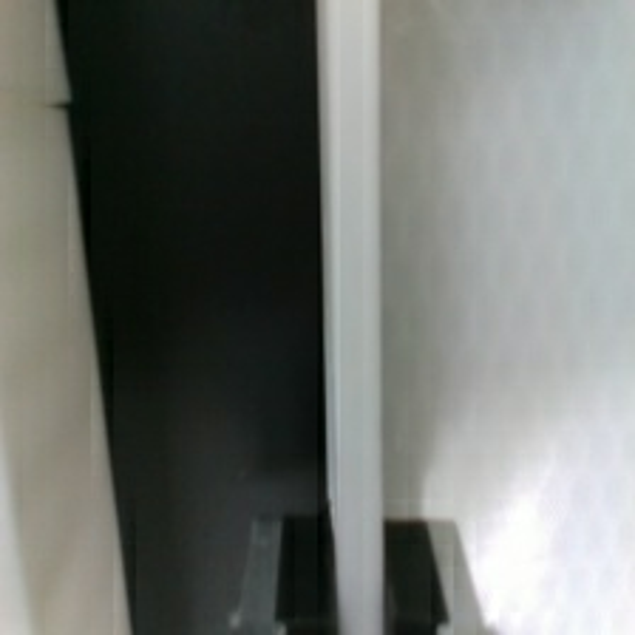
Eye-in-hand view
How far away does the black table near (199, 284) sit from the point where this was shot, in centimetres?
10.2 centimetres
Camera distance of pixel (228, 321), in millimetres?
103 millimetres
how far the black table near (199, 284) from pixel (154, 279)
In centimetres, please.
1.0 centimetres
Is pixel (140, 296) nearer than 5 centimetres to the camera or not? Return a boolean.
false
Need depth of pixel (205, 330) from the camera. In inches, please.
4.1 inches
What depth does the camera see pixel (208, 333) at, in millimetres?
104 millimetres
